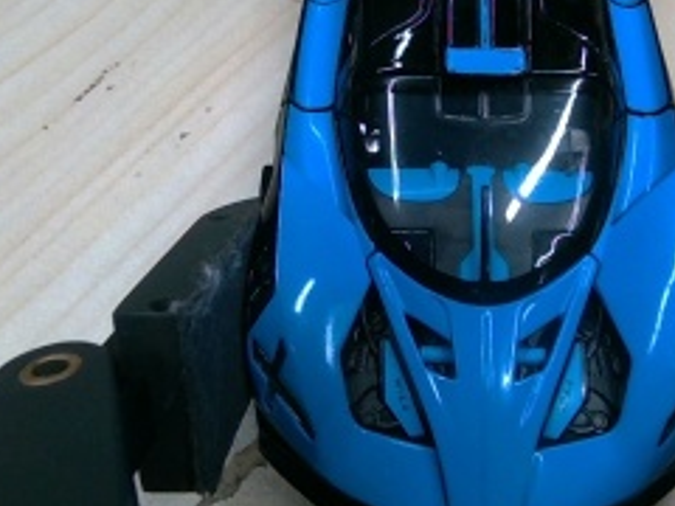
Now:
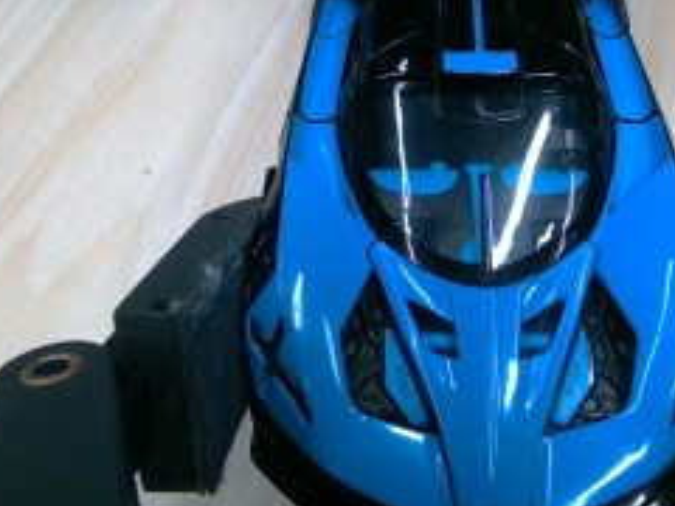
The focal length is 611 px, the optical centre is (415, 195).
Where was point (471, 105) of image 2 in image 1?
moved
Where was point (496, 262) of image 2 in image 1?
moved
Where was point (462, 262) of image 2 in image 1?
moved
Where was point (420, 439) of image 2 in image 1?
moved
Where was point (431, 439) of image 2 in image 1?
moved
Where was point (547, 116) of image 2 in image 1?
moved
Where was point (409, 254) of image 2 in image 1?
moved
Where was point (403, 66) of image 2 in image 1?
moved
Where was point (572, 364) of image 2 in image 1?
moved
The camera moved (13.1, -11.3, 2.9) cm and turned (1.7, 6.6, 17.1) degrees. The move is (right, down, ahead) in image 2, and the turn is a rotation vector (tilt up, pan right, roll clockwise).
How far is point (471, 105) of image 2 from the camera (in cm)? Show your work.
Same point in image 1: it moved, so can't triangulate
Depth by eye: about 8.1 cm
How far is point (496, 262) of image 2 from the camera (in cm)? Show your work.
Same point in image 1: it moved, so can't triangulate
Depth by eye: about 7.2 cm
